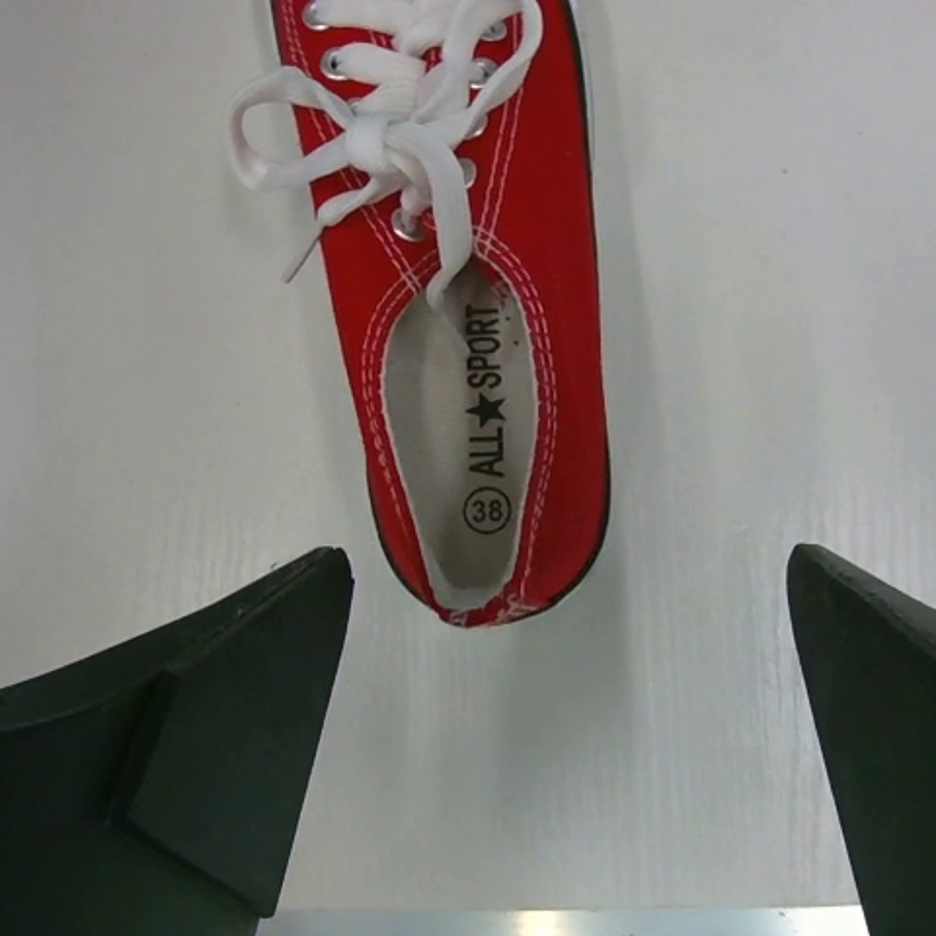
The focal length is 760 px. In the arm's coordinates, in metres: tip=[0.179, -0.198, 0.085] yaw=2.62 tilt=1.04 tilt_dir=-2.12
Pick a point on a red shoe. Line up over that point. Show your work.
Red shoe: at (439, 108)
Where the gripper would land: (561, 570)
Gap right in the picture ≈ -0.028 m
Gap up in the picture ≈ 0.104 m
Picture right, in the arm's axes = (cos(yaw), sin(yaw)) = (cos(2.62), sin(2.62)) = (-0.867, 0.498)
Picture up, in the arm's axes = (-sin(yaw), cos(yaw)) = (-0.498, -0.867)
Move = gap right × picture right + gap up × picture up = -0.028 × (-0.867, 0.498) + 0.104 × (-0.498, -0.867) = (-0.028, -0.104) m
Target = tip + move = (0.179, -0.198) + (-0.028, -0.104) = (0.151, -0.302) m
Length of the move = √((-0.028)² + (-0.104)²) = 0.108 m
Lined up before the move (within 0.02 m)? 0.108 ≥ 0.02, so no
